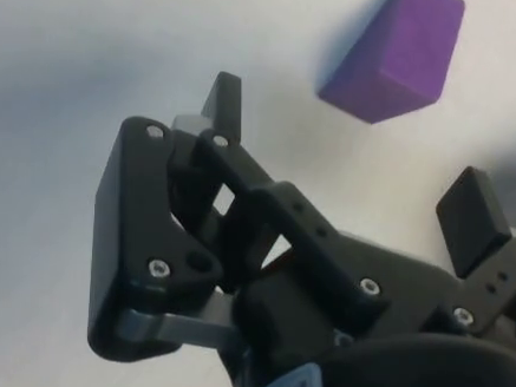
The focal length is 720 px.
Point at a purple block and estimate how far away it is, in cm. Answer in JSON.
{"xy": [392, 73], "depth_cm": 24.7}
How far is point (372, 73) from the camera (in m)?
0.249
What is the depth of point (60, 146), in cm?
28.2
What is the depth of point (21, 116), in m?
0.272
